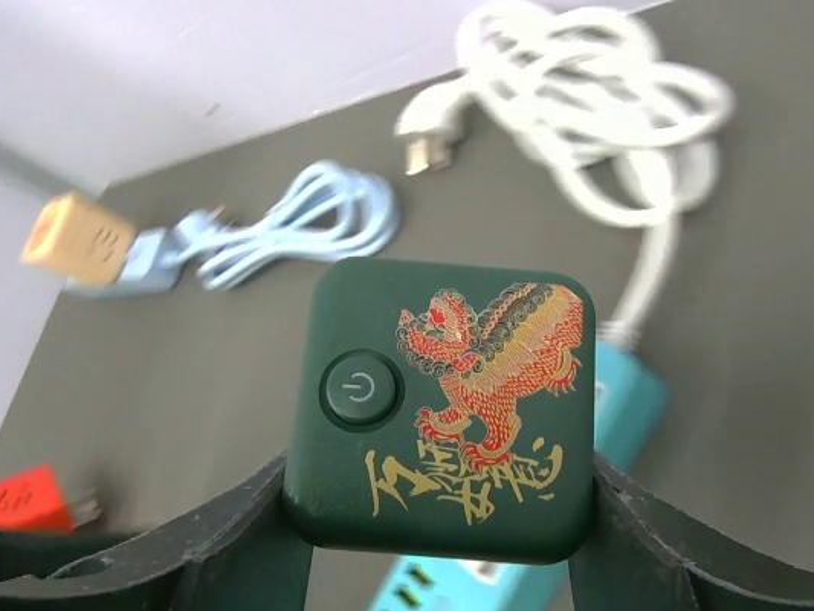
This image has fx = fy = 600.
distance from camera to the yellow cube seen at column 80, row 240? The depth is 483 mm.
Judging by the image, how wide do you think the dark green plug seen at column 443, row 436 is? 54 mm
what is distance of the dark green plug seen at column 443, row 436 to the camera About 106 mm.
